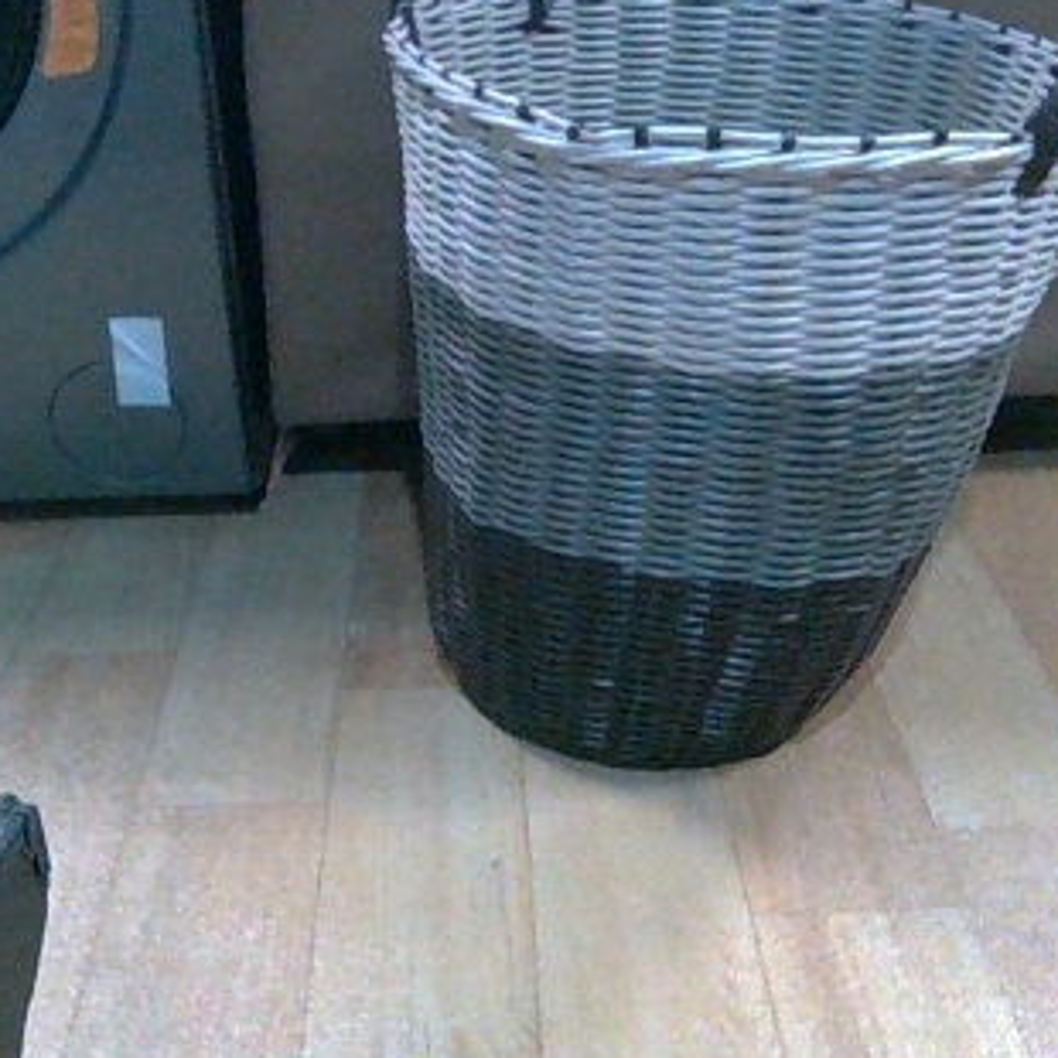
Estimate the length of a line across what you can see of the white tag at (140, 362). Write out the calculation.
True size ≈ 6.8 cm
Edge pixels: (137, 320), (145, 408)
Size in the image = √((145 − 137)² + (408 − 320)²) = 88 px
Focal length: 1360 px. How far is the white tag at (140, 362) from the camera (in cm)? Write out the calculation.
Distance = focal length × true size / size in the image = 1360 × 6.8 / 88 = 105.1 cm
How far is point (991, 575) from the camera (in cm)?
103.0
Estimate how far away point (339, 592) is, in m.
1.050
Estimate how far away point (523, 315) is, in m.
0.731
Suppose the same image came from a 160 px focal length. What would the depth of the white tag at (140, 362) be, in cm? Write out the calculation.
Distance = focal length × true size / size in the image = 160 × 6.8 / 88 = 12.4 cm
